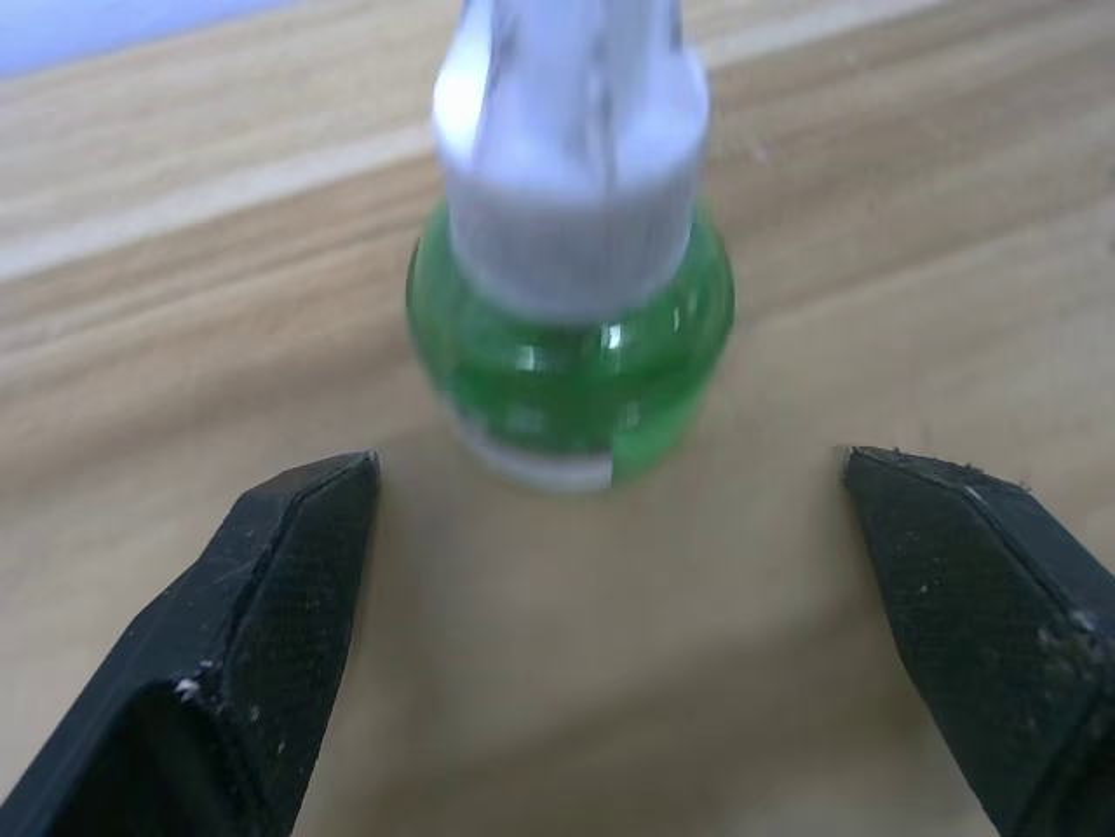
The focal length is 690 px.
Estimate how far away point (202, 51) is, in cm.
15.2
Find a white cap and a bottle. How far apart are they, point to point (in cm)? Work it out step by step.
White cap: at (547, 114), depth ~ 5.1 cm
Bottle: at (570, 288), depth ~ 6.3 cm
Difference in the image plane ~ 1.1 cm
Depth difference = 6.3 - 5.1 = 1.2 cm
Total distance = sqrt(difference in the image plane**2 + depth difference**2) = sqrt(1.1**2 + 1.2**2) = 1.6 cm
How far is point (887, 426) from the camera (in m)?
0.107
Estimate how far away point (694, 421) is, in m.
0.108
